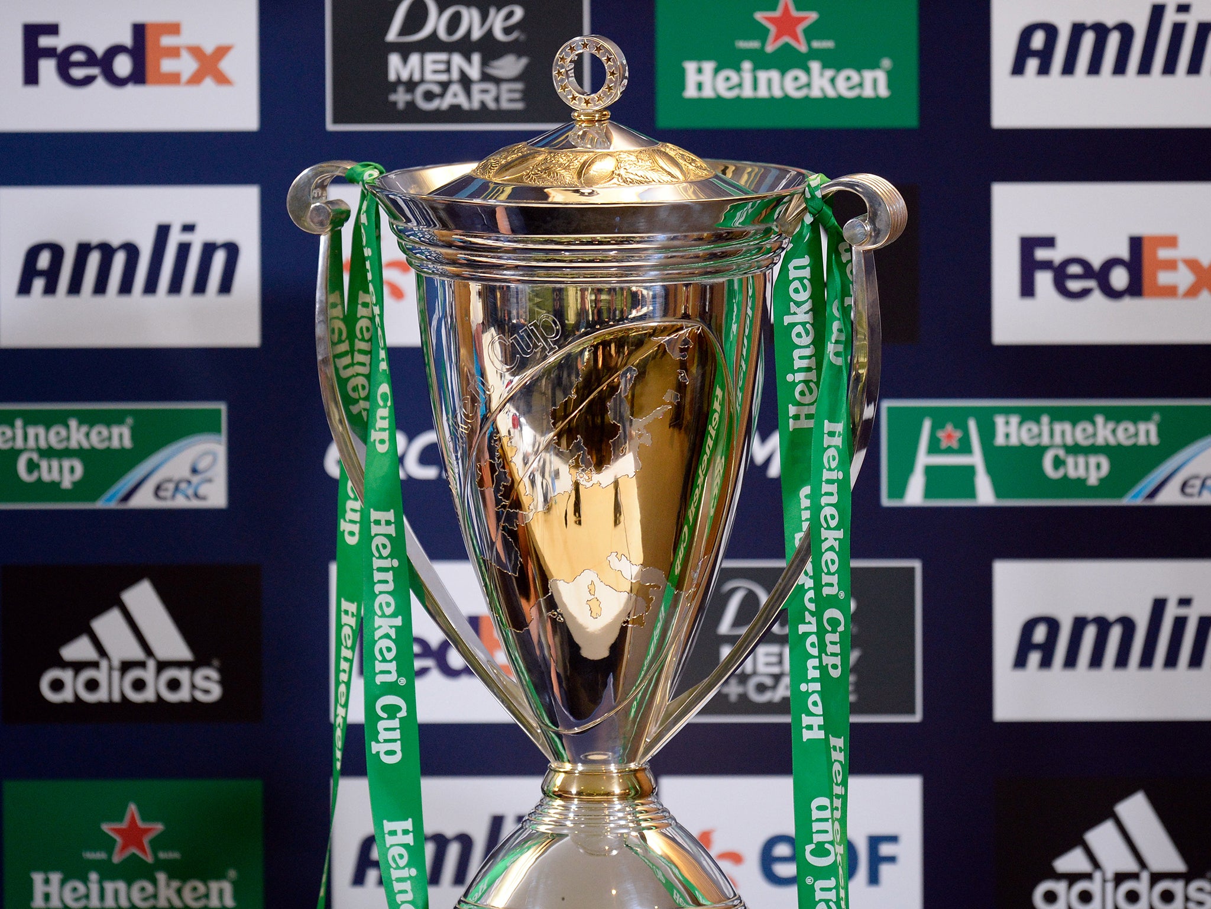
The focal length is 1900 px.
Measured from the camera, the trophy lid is 1.25m away.
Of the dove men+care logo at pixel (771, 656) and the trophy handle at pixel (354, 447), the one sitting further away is the dove men+care logo.
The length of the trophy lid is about 0.21m.
